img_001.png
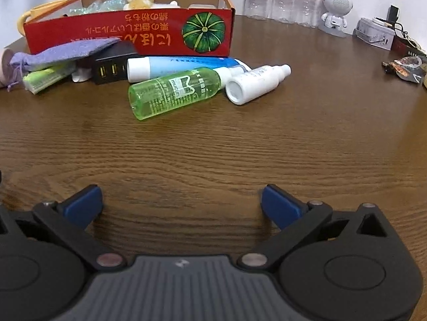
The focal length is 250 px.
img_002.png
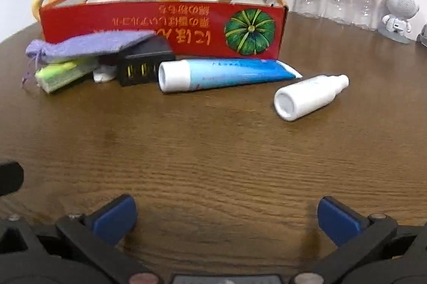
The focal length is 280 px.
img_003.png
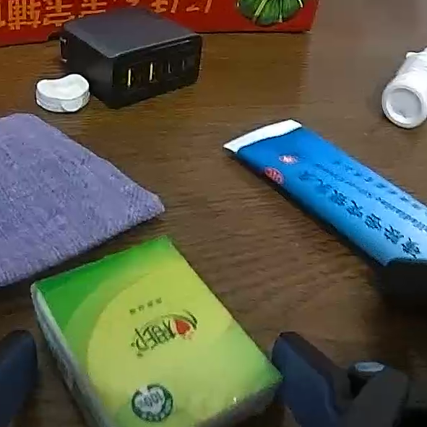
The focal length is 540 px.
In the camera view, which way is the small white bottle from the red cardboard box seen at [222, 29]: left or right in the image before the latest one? Right.
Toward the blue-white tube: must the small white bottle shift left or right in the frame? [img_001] Left.
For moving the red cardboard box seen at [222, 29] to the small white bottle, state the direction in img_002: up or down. Down.
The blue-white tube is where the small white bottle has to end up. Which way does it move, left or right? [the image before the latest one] Left.
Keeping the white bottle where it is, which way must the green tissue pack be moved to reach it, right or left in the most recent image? Right.
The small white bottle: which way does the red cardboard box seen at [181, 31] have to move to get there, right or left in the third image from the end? Right.
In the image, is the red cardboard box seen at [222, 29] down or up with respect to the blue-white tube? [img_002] Up.
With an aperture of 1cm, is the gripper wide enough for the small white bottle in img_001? No.
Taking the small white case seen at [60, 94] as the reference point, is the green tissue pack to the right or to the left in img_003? Right.
